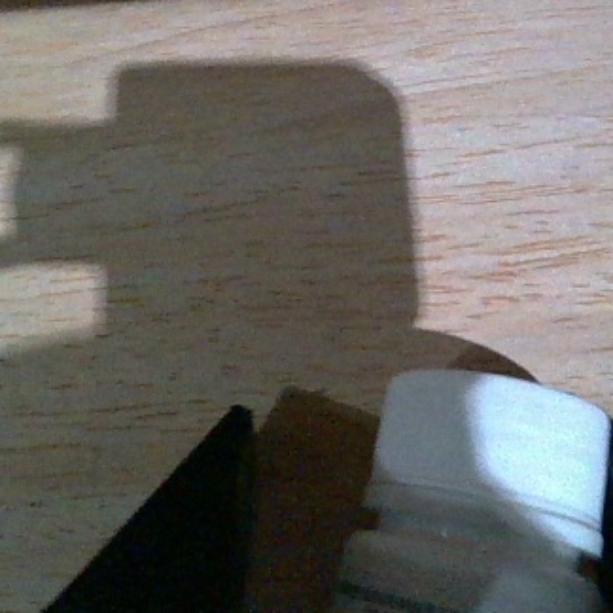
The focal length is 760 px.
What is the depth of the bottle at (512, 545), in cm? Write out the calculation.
Real span ≈ 2.7 cm
Endpoints: (349, 541), (600, 548)
Span in pixels = √((600 - 349)² + (548 - 541)²) = 251 px
Distance = focal length · real span / span in pixels = 760 · 2.7 / 251 = 8.2 cm
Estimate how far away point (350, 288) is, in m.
0.11
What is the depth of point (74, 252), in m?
0.12
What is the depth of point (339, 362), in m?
0.11
